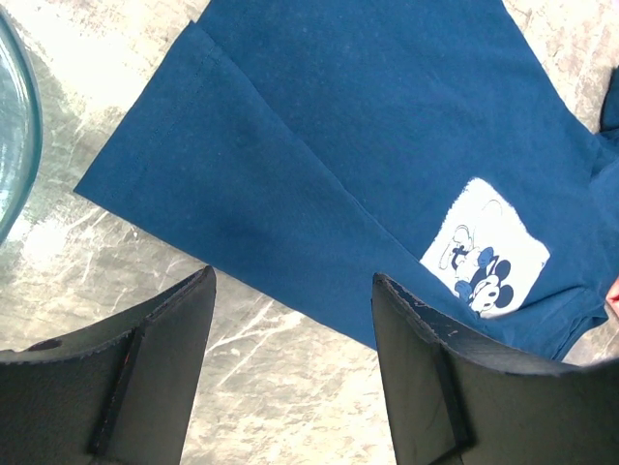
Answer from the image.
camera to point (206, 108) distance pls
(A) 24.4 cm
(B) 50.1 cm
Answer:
A
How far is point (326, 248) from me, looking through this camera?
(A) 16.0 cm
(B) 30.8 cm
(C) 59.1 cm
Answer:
B
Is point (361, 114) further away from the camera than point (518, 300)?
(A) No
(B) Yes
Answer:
A
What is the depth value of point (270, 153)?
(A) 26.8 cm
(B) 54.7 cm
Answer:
A
